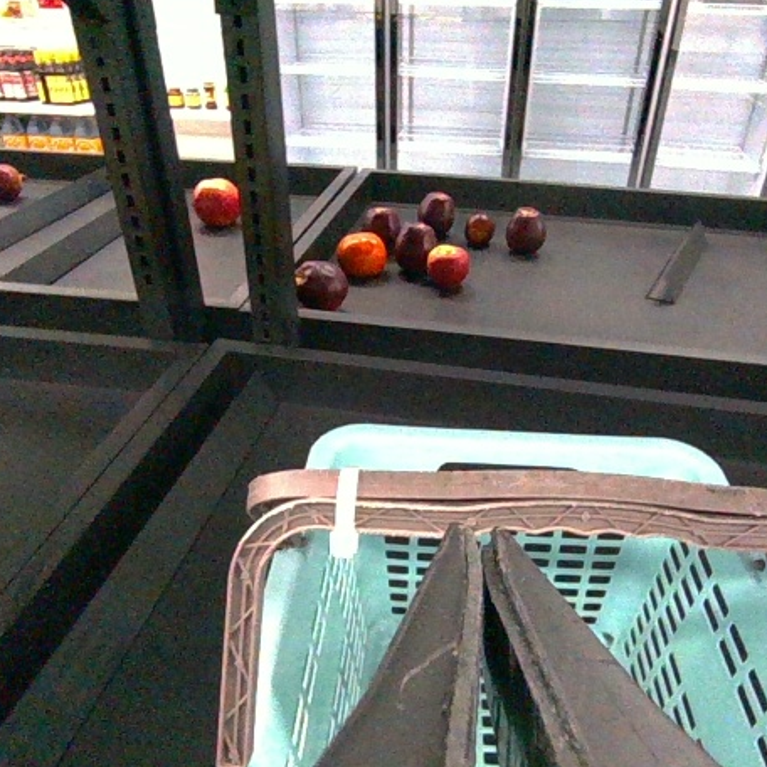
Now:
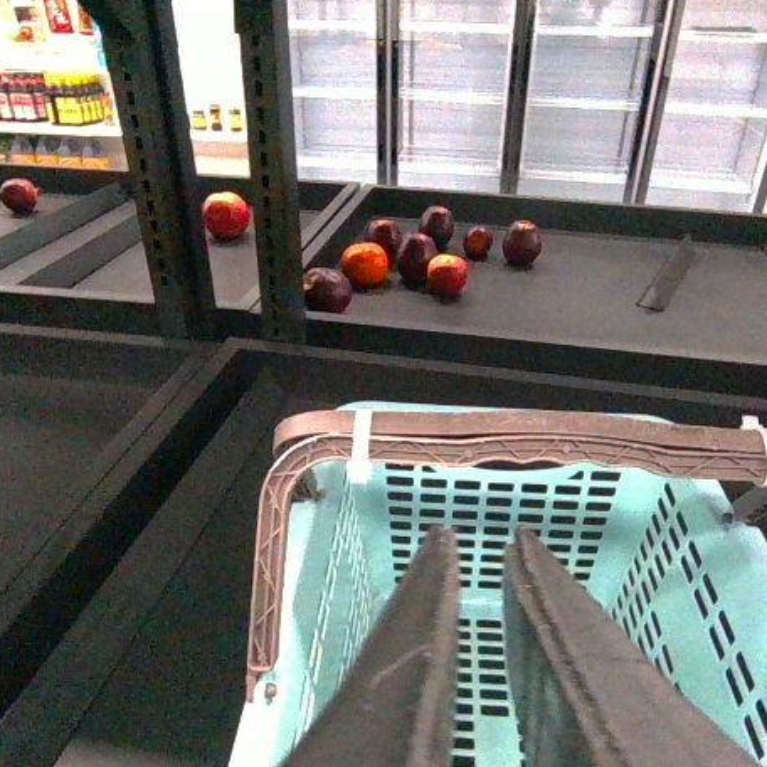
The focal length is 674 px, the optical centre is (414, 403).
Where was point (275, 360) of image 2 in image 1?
[265, 364]
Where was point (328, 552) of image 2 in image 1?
[315, 601]
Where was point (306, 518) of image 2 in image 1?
[289, 571]
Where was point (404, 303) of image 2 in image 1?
[403, 297]
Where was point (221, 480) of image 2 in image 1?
[208, 495]
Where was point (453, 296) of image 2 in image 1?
[454, 290]
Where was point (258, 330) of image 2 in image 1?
[247, 330]
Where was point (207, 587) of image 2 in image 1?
[192, 617]
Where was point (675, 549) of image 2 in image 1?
[697, 590]
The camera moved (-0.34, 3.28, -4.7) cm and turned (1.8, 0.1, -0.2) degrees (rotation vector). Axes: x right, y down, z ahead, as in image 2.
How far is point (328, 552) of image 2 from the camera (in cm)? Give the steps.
Same point in image 1: (315, 601)
Lens distortion: small
Without the rotation = (315, 601) rotated by (-1.8, -0.1, 0.2) degrees = (312, 624)
Parallax in y = 624 − 552 = 72 px
Pixels from centre = 624 − 403 = 221 px
Depth = (focal length × move down − pixels from centre × move ahead) ÷ parallax = (674 × 3.28 − 221 × (-4.7)) ÷ 72 = (2210.72 − (-1038.7)) ÷ 72 = 3249.42 ÷ 72 = 45.1 cm
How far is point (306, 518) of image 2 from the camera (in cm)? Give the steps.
Same point in image 1: (289, 571)
Lens distortion: small
Without the rotation = (289, 571) rotated by (-1.8, -0.1, 0.2) degrees = (286, 593)
Parallax in y = 593 − 518 = 75 px
Pixels from centre = 593 − 403 = 190 px
Depth = (focal length × move down − pixels from centre × move ahead) ÷ parallax = (674 × 3.28 − 190 × (-4.7)) ÷ 75 = (2210.72 − (-893)) ÷ 75 = 3103.72 ÷ 75 = 41.4 cm
